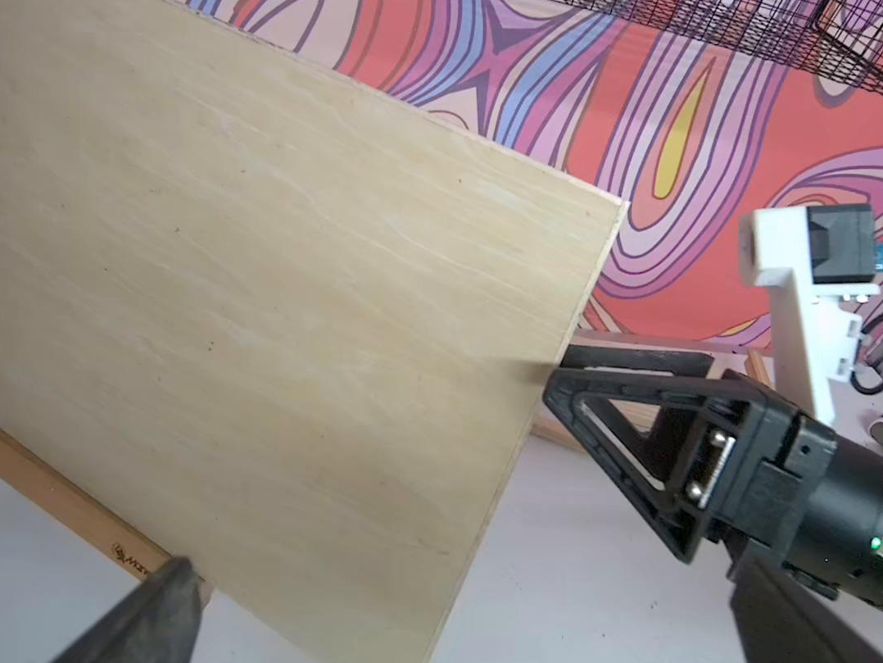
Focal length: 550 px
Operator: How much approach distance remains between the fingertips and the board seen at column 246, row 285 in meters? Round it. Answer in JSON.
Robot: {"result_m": 0.20}
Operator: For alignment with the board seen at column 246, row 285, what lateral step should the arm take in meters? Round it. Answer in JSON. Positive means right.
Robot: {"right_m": -0.12}
